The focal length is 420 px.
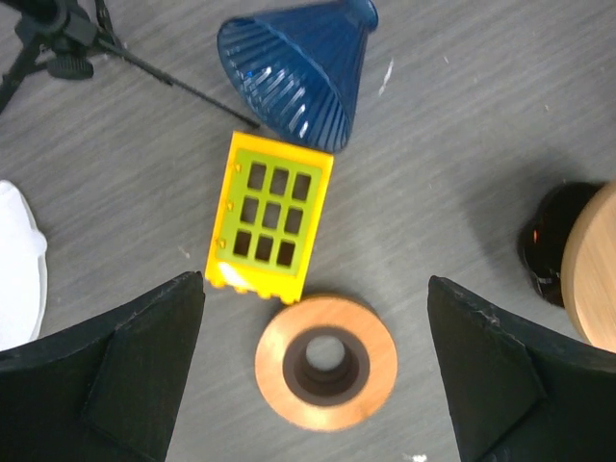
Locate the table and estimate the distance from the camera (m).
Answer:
[316, 285], 0.304 m

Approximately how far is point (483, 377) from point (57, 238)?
0.993ft

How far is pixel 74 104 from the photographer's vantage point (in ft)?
0.940

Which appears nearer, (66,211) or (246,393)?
(66,211)

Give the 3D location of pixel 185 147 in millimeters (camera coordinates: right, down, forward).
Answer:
(-84, -57, 290)

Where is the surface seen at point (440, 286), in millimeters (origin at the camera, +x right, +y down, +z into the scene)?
(43, 18, 134)

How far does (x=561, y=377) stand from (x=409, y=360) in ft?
0.854

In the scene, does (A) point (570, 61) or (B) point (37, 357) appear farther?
(A) point (570, 61)

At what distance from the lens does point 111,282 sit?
1.006 ft

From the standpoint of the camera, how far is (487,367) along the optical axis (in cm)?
9.5

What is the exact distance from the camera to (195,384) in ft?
1.045

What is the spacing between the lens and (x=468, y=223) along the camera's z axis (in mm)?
295

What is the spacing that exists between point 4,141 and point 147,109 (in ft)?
0.337

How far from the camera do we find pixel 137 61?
0.244 metres

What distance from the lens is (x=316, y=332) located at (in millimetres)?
285

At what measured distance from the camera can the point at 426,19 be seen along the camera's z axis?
0.899ft

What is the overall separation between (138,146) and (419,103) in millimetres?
196

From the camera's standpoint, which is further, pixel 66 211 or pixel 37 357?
pixel 66 211
